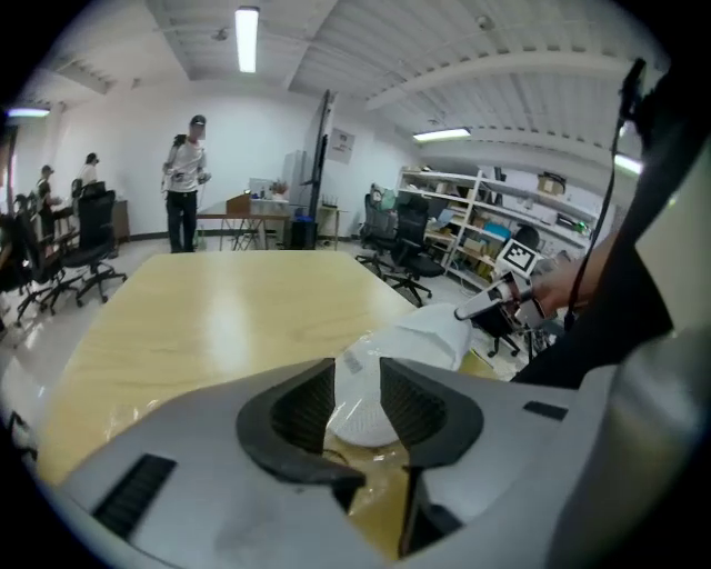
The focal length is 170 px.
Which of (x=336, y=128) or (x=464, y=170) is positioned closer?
(x=336, y=128)

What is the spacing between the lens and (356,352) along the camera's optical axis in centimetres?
20.8

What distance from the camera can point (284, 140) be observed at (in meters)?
2.260

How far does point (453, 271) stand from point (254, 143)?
160.18 inches

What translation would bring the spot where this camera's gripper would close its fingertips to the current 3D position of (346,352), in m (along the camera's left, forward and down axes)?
(0.022, 0.098, 0.042)

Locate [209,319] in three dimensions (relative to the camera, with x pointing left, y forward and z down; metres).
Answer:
(0.216, 0.196, 0.059)

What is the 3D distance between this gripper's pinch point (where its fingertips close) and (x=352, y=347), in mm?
114

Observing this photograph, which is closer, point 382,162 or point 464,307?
point 464,307

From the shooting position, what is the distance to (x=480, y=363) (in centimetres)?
21.9

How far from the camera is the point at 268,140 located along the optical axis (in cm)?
212.6

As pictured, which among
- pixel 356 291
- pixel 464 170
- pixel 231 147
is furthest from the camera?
pixel 464 170

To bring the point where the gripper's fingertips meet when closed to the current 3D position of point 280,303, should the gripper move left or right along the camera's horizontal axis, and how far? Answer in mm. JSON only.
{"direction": "left", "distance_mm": 138}

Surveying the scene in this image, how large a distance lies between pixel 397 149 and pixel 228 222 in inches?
151.20

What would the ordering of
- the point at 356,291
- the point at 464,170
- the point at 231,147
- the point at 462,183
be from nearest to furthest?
1. the point at 356,291
2. the point at 231,147
3. the point at 462,183
4. the point at 464,170

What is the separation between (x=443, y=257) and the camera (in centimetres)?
289.2

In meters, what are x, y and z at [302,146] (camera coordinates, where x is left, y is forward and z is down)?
(0.962, 2.452, -2.384)

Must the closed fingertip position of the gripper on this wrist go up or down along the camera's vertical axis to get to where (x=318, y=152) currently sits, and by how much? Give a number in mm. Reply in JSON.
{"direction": "up", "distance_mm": 970}

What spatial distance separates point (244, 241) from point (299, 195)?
3.803ft

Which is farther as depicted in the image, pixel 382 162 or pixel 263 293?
pixel 382 162

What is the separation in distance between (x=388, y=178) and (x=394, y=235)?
1.911m

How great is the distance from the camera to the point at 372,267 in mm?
2508

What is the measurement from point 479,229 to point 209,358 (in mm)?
3240

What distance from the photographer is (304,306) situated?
0.923ft

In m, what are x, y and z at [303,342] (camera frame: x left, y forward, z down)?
(0.071, 0.211, 0.085)

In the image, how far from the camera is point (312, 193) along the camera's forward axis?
1669mm

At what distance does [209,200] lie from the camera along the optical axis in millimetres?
2065

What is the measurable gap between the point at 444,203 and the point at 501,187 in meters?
1.071
